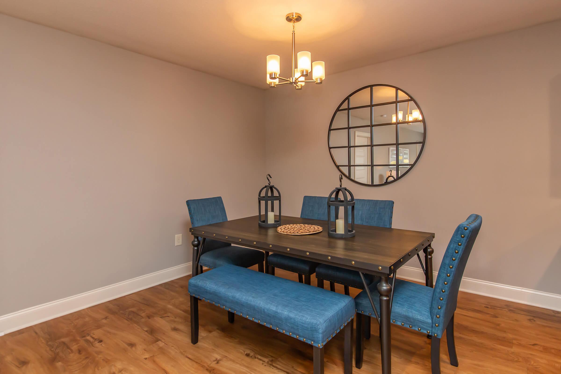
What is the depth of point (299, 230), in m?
2.29
